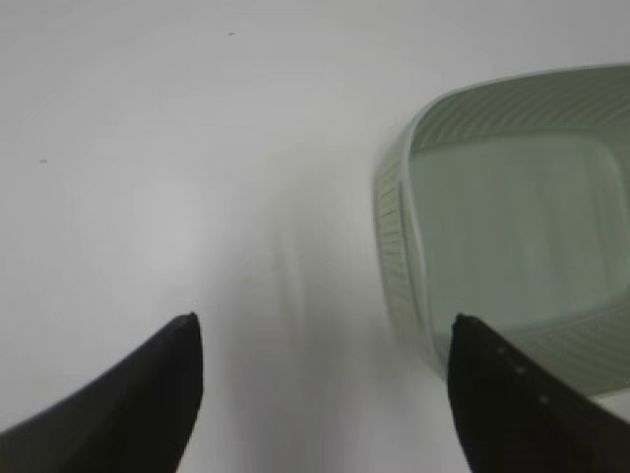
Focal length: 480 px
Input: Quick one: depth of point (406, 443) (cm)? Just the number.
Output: 31.9
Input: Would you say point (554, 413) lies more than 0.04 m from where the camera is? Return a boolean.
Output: True
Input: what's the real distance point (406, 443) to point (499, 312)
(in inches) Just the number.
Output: 4.3
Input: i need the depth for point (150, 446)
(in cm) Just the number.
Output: 8.9
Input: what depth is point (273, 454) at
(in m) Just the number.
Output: 0.304
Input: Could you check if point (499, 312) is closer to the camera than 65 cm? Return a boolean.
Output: True
